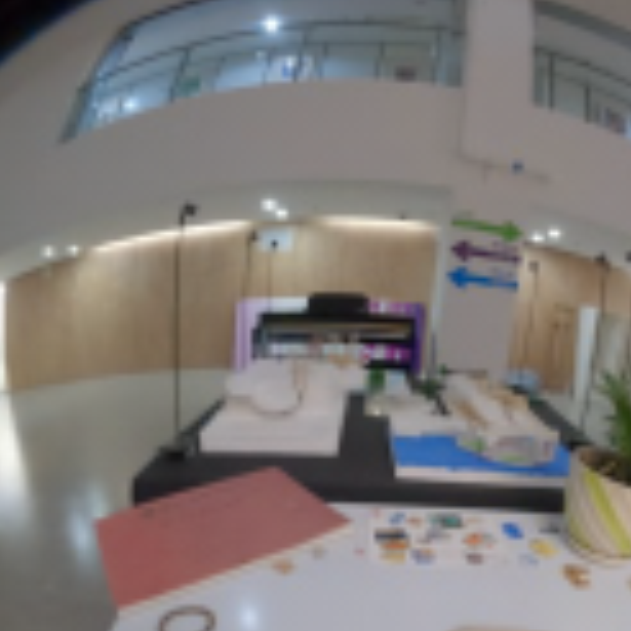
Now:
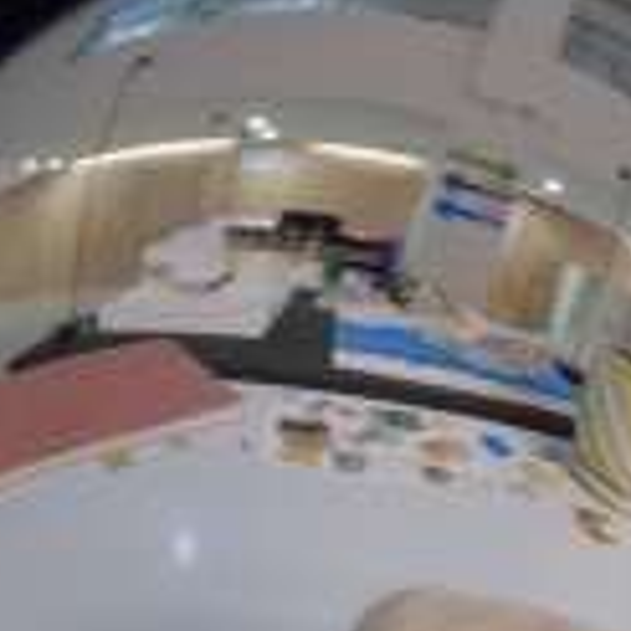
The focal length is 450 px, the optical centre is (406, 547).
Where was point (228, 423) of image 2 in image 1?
[345, 536]
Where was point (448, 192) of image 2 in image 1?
[460, 261]
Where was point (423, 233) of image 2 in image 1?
[443, 301]
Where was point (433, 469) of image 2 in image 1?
[472, 555]
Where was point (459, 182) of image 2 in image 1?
[468, 249]
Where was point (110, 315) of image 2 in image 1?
[210, 439]
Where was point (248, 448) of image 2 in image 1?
[361, 554]
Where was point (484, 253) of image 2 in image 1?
[502, 317]
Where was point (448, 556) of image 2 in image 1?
[483, 607]
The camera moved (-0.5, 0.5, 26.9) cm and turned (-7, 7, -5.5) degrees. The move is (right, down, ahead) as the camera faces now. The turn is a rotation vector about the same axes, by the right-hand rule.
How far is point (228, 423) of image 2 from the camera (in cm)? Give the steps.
Same point in image 1: (345, 536)
Lens distortion: too large to triangulate
Depth by eye: about 38.1 cm
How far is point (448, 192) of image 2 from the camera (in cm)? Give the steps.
Same point in image 1: (460, 261)
Lens distortion: too large to triangulate
Depth by eye: about 252.0 cm
